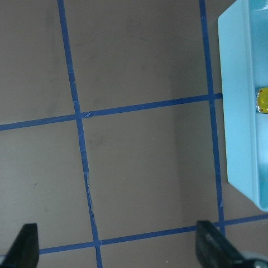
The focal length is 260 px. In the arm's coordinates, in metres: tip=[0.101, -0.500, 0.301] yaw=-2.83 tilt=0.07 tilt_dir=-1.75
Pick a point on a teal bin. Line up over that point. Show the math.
Teal bin: pixel (235, 111)
Where the gripper would land: (98, 157)
Gap right in the picture ≈ 0.221 m
Gap up in the picture ≈ 0.075 m
Picture right, in the arm's axes = (cos(yaw), sin(yaw)) = (cos(-2.83), sin(-2.83)) = (-0.952, -0.307)
Picture up, in the arm's axes = (-sin(yaw), cos(yaw)) = (0.307, -0.952)
Move = gap right × picture right + gap up × picture up = 0.221 × (-0.952, -0.307) + 0.075 × (0.307, -0.952) = (-0.187, -0.139) m
Target = tip + move = (0.101, -0.500) + (-0.187, -0.139) = (-0.086, -0.639) m
Length of the move = √((-0.187)² + (-0.139)²) = 0.233 m
Lined up already (within 0.02 m)? 0.233 ≥ 0.02, so no
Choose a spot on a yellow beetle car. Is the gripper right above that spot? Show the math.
Yellow beetle car: pixel (266, 100)
Where the gripper would land: (98, 157)
Gap right in the picture ≈ 0.283 m
Gap up in the picture ≈ 0.094 m
Picture right, in the arm's axes = (cos(yaw), sin(yaw)) = (cos(-2.83), sin(-2.83)) = (-0.952, -0.307)
Picture up, in the arm's axes = (-sin(yaw), cos(yaw)) = (0.307, -0.952)
Move = gap right × picture right + gap up × picture up = 0.283 × (-0.952, -0.307) + 0.094 × (0.307, -0.952) = (-0.241, -0.176) m
Target = tip + move = (0.101, -0.500) + (-0.241, -0.176) = (-0.140, -0.676) m
Length of the move = √((-0.241)² + (-0.176)²) = 0.298 m
Lined up (within 0.02 m)? 0.298 ≥ 0.02, so no
